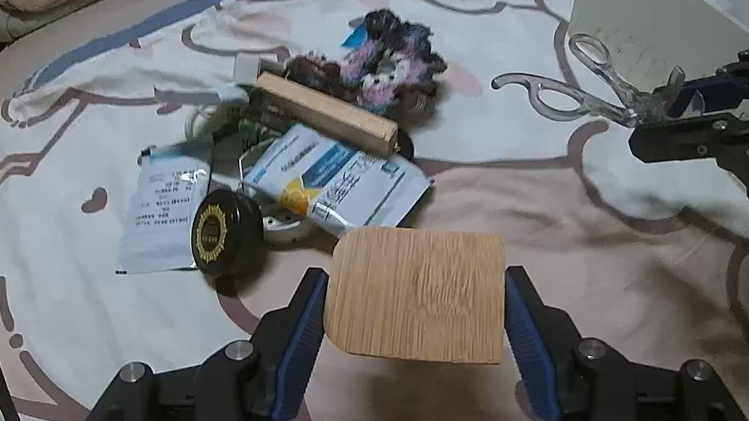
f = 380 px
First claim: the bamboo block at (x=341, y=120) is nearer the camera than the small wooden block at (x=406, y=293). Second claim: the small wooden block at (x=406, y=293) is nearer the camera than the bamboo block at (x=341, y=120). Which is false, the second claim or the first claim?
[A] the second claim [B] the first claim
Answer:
B
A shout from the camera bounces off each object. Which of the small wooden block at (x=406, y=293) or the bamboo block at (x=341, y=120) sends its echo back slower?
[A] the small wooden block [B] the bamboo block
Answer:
B
